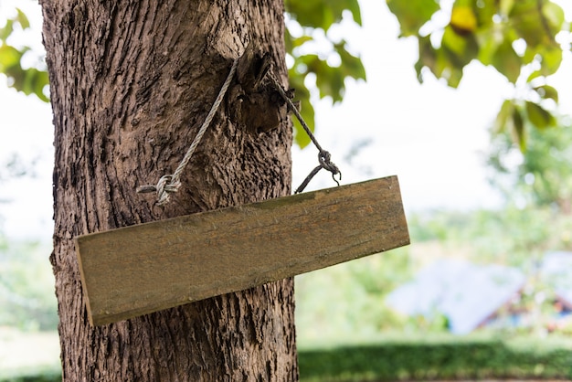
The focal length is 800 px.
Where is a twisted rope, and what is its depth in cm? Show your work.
Position in the image: (174, 179)
Edges: (157, 205), (238, 58)
Span in the image = sqrt((238 - 157)^2 + (205 - 58)^2) = 168 px
Real span: about 19.8 cm
Distance from the camera = focal length * real span / span in the image = 800 * 19.8 / 168 = 94.3 cm
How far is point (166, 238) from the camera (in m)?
0.954
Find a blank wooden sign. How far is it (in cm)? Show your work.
Position in the image: (235, 248)
Edges: (81, 281), (402, 209)
Span in the image = sqrt((402 - 81)^2 + (281 - 209)^2) = 329 px
Real span: about 40.3 cm
Distance from the camera = focal length * real span / span in the image = 800 * 40.3 / 329 = 98.0 cm
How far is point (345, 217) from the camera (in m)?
1.072
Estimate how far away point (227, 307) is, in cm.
102.3
